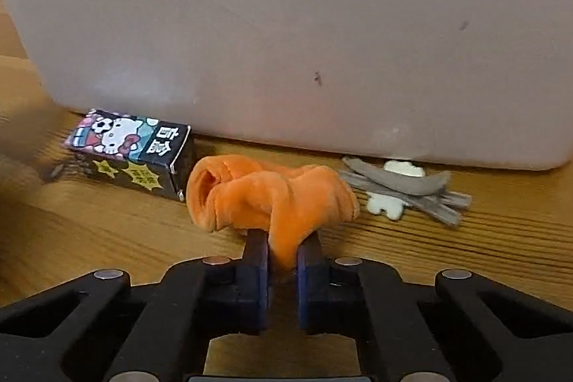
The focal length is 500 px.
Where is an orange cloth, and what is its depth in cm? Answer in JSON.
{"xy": [239, 192], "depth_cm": 14.1}
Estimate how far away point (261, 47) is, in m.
0.167
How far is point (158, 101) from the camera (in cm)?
20.2
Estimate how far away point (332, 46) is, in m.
0.160
